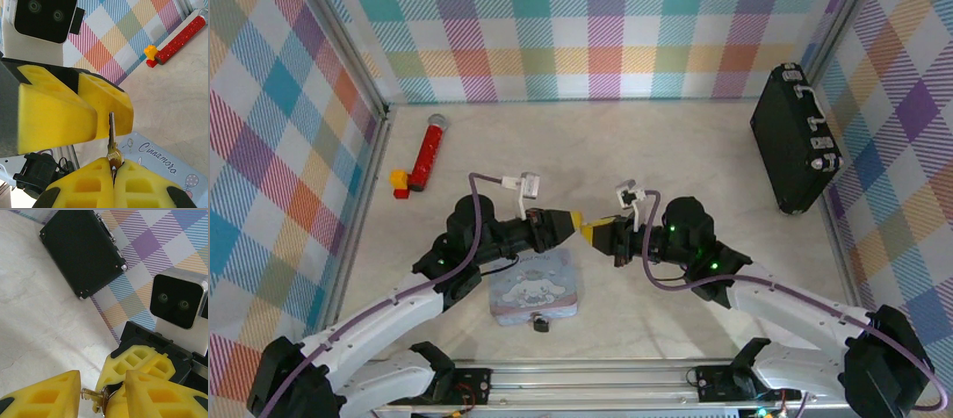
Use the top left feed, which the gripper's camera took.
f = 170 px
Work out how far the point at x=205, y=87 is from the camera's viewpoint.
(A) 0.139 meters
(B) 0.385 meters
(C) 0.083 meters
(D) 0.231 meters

(B) 0.385 meters

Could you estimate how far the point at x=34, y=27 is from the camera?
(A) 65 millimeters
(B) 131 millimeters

(B) 131 millimeters

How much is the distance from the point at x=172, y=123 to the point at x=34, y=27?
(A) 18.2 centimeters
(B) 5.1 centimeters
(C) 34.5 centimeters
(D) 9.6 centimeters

(C) 34.5 centimeters

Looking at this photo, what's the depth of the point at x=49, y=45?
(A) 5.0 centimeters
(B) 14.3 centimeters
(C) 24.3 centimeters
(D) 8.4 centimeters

(B) 14.3 centimeters

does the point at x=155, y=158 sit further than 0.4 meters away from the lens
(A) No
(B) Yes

(A) No

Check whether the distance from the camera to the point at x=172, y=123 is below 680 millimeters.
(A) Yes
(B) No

(A) Yes

